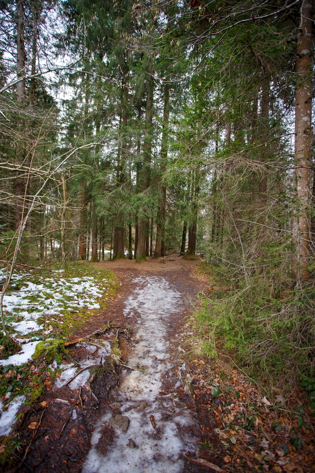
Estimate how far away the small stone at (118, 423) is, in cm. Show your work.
Edges: (109, 418), (128, 425)
Physical span ≈ 24.2 cm
Apparent span = √((128 − 109)² + (425 − 418)²) = 20 px
Focal length ≈ 190 px
Depth = focal length × physical span / apparent span = 190 × 24.2 / 20 = 229.9 cm
